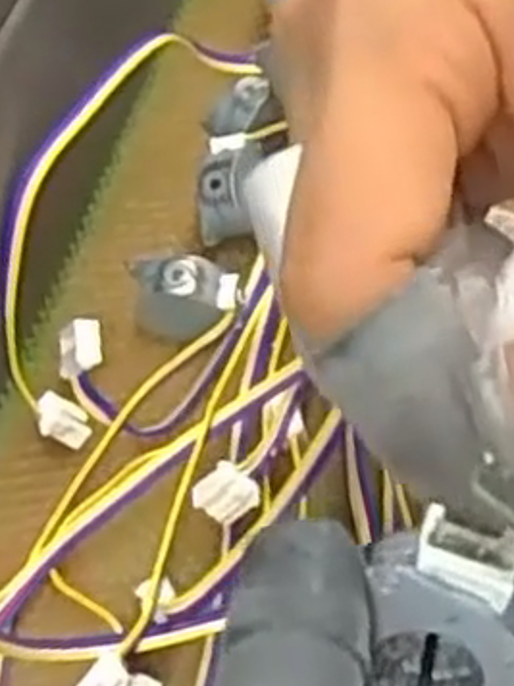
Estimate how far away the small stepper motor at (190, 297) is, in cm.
34.0
